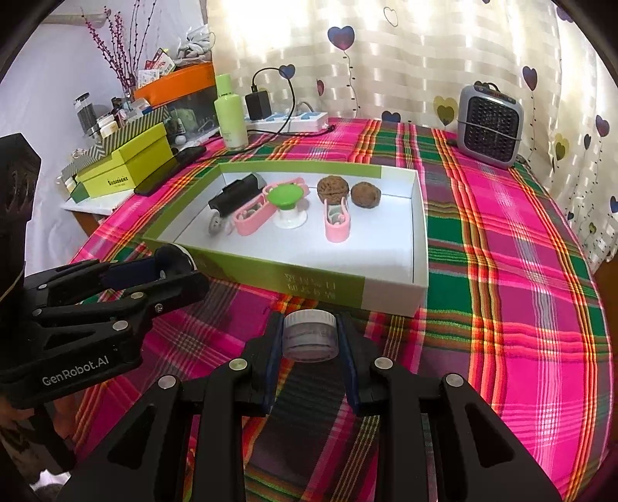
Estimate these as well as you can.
<question>Could you work out the distance between pixel column 415, row 90 and pixel column 191, row 363?
[A] 196 centimeters
[B] 62 centimeters
[C] 350 centimeters
[D] 110 centimeters</question>
<answer>[B] 62 centimeters</answer>
<question>Find the depth of pixel column 191, row 363.
[A] 24 centimeters
[B] 14 centimeters</question>
<answer>[B] 14 centimeters</answer>
<question>farther from camera: pixel column 250, row 192 or pixel column 371, row 322?
[A] pixel column 371, row 322
[B] pixel column 250, row 192</question>
<answer>[B] pixel column 250, row 192</answer>
<question>Range to pixel column 255, row 127?
[A] 45 centimeters
[B] 112 centimeters
[C] 71 centimeters
[D] 176 centimeters</question>
<answer>[A] 45 centimeters</answer>
<question>Let me know the depth of pixel column 415, row 90.
[A] 40 centimeters
[B] 56 centimeters</question>
<answer>[A] 40 centimeters</answer>
<question>Depth reading at pixel column 264, row 75?
[A] 8 centimeters
[B] 15 centimeters
[C] 27 centimeters
[D] 49 centimeters</question>
<answer>[D] 49 centimeters</answer>
